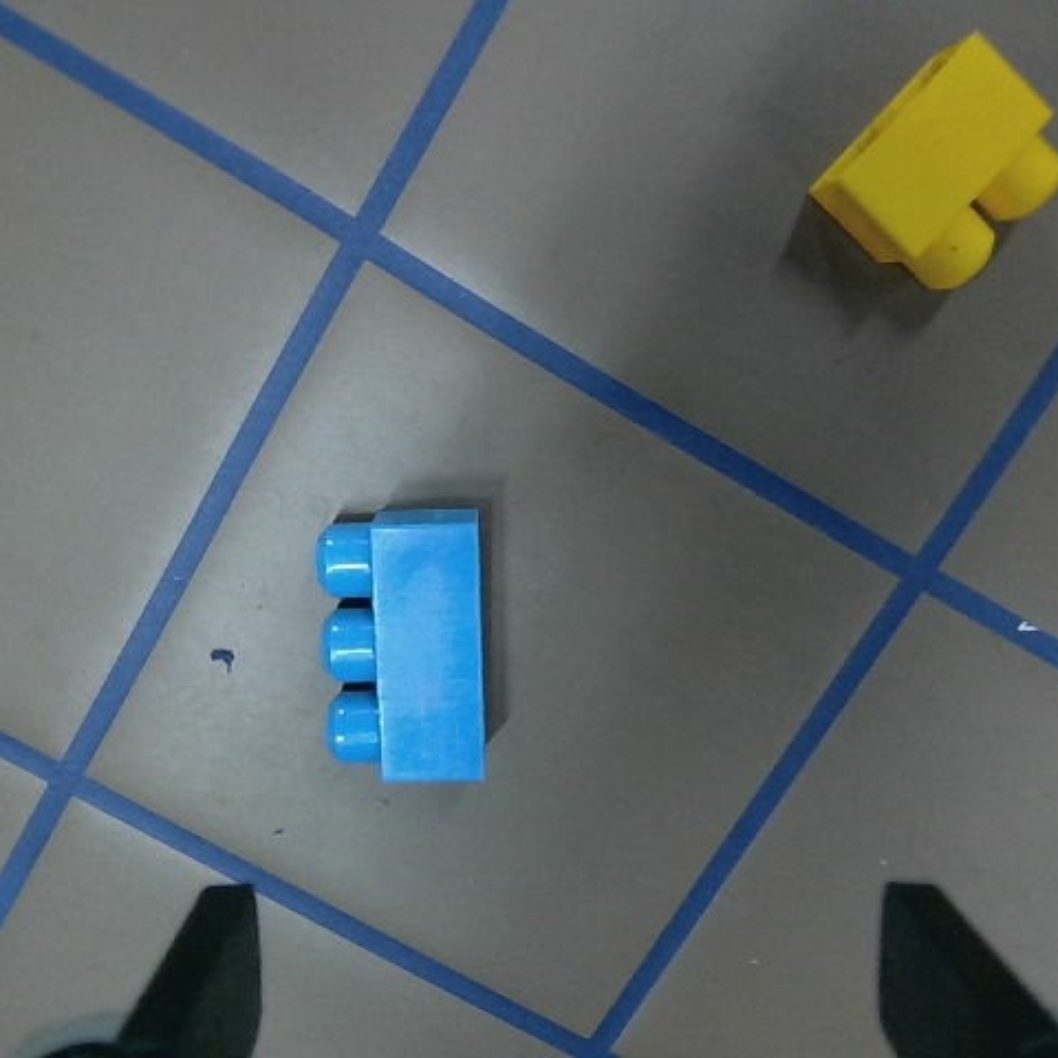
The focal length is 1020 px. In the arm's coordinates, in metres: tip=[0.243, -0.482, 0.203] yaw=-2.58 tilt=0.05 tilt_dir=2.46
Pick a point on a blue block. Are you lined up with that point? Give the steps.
Blue block: pixel (406, 640)
Spot straight below the gripper: (524, 589)
Error right in the picture ≈ -0.042 m
Error up in the picture ≈ -0.011 m
Picture right, in the arm's axes = (cos(yaw), sin(yaw)) = (cos(-2.58), sin(-2.58)) = (-0.846, -0.533)
Picture up, in the arm's axes = (-sin(yaw), cos(yaw)) = (0.533, -0.846)
Move = error right * picture right + error up * picture up = -0.042 * (-0.846, -0.533) + (-0.011) * (0.533, -0.846) = (0.030, 0.032) m
Target = tip + move = (0.243, -0.482) + (0.030, 0.032) = (0.273, -0.450) m
Length of the move = sqrt(0.030^2 + 0.032^2) = 0.044 m
Lined up (within 0.02 m)? 0.044 >= 0.02, so no
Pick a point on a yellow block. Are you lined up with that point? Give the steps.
Yellow block: pixel (959, 142)
Spot straight below the gripper: (524, 589)
Error right in the picture ≈ 0.139 m
Error up in the picture ≈ 0.150 m
Picture right, in the arm's axes = (cos(yaw), sin(yaw)) = (cos(-2.58), sin(-2.58)) = (-0.846, -0.533)
Picture up, in the arm's axes = (-sin(yaw), cos(yaw)) = (0.533, -0.846)
Move = error right * picture right + error up * picture up = 0.139 * (-0.846, -0.533) + 0.150 * (0.533, -0.846) = (-0.038, -0.201) m
Target = tip + move = (0.243, -0.482) + (-0.038, -0.201) = (0.205, -0.683) m
Length of the move = sqrt((-0.038)^2 + (-0.201)^2) = 0.205 m
Lined up (within 0.02 m)? 0.205 >= 0.02, so no
